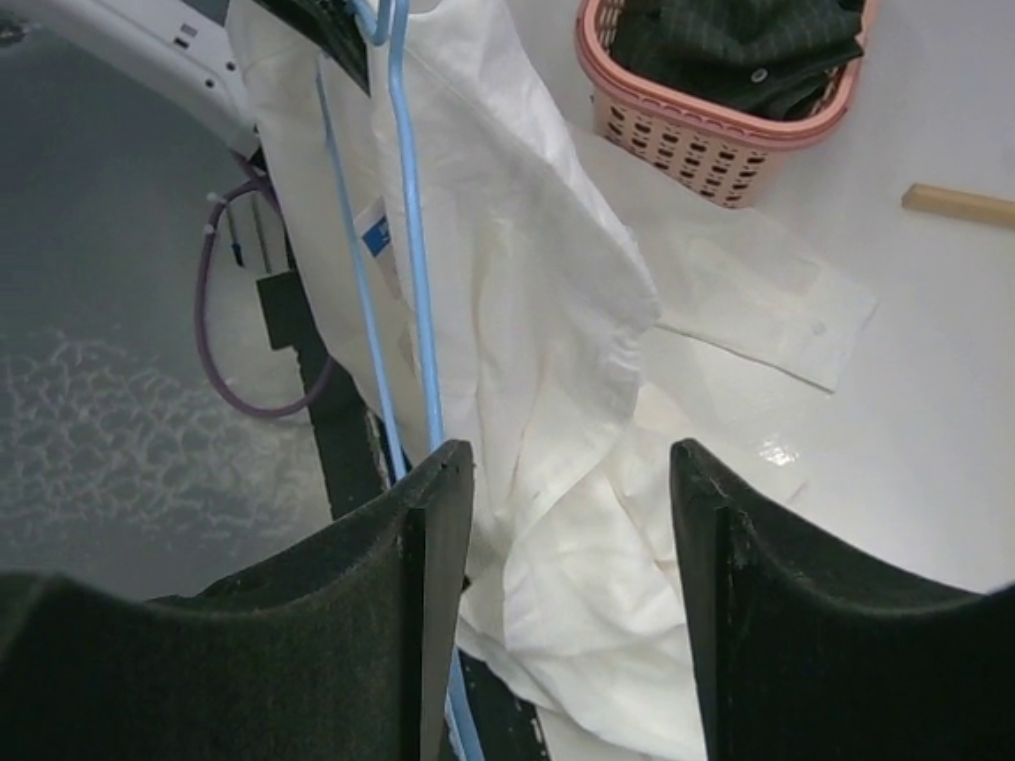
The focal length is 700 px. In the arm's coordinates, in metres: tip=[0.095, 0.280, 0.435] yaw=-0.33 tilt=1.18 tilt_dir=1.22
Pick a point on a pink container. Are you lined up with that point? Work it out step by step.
Pink container: pixel (719, 150)
Spot straight below the gripper: (548, 539)
Error right in the image ~ 0.124 m
Error up in the image ~ 0.276 m
Image right, in the arm's axes = (cos(yaw), sin(yaw)) = (cos(-0.33), sin(-0.33)) = (0.946, -0.324)
Image up, in the arm's axes = (-sin(yaw), cos(yaw)) = (0.324, 0.946)
Move = error right * image right + error up * image up = 0.124 * (0.946, -0.324) + 0.276 * (0.324, 0.946) = (0.207, 0.221) m
Target = tip + move = (0.095, 0.280) + (0.207, 0.221) = (0.302, 0.501) m
Distance to move = sqrt(0.207**2 + 0.221**2) = 0.303 m
Lined up (within 0.02 m)? 0.303 >= 0.02, so no
